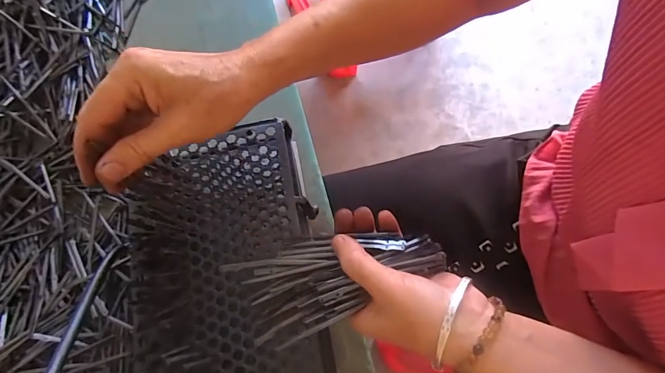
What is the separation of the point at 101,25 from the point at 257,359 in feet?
1.511

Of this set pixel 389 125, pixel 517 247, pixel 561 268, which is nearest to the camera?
pixel 561 268

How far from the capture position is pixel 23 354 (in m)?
0.349

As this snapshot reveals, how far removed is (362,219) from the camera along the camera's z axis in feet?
0.942

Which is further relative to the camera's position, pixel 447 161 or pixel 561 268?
pixel 447 161

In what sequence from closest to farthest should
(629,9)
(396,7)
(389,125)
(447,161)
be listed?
1. (629,9)
2. (396,7)
3. (447,161)
4. (389,125)

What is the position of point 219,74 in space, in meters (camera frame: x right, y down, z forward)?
(-0.073, -0.072, 0.239)

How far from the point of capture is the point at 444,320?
22.4 cm

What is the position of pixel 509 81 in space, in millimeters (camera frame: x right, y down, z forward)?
(540, -322, 1126)

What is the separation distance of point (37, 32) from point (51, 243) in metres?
0.257

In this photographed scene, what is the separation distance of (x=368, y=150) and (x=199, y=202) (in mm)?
792

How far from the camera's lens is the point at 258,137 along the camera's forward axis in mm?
324

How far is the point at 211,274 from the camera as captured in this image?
0.298m

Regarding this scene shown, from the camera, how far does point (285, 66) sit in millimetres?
261

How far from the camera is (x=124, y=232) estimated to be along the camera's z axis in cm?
38.4

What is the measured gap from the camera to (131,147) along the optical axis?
0.767 feet

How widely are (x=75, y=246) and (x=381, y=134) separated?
32.76 inches

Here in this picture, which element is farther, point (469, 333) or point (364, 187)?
point (364, 187)

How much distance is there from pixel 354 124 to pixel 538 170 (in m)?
0.734

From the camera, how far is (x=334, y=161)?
40.73 inches

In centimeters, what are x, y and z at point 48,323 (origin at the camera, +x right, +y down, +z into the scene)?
(-27.2, 13.1, 35.4)

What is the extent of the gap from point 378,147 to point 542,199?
0.729 metres

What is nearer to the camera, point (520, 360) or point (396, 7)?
point (520, 360)
